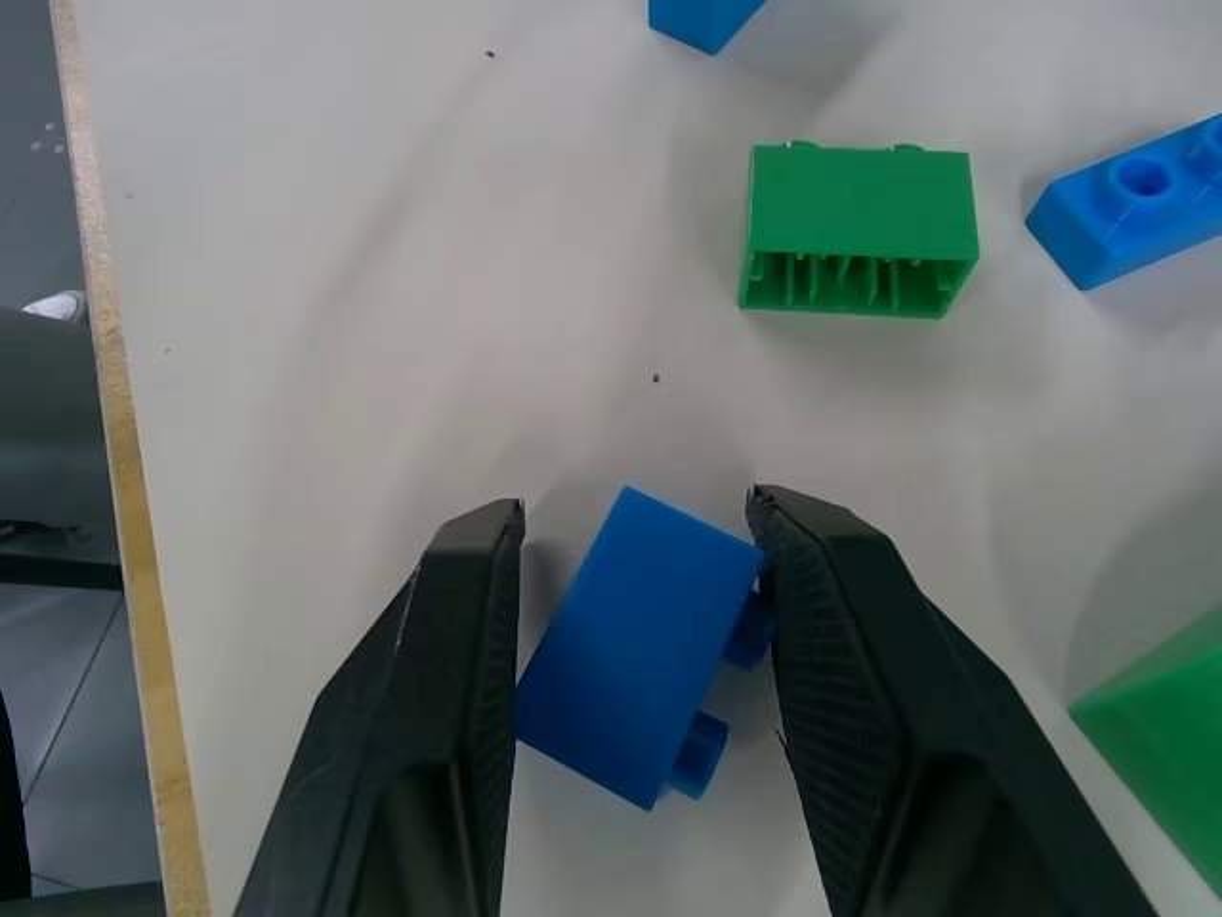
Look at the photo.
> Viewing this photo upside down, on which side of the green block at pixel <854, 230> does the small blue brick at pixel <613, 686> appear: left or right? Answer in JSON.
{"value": "right"}
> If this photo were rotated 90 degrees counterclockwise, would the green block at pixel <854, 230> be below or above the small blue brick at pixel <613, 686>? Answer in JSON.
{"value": "above"}
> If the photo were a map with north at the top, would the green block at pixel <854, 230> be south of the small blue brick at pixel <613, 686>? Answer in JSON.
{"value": "no"}
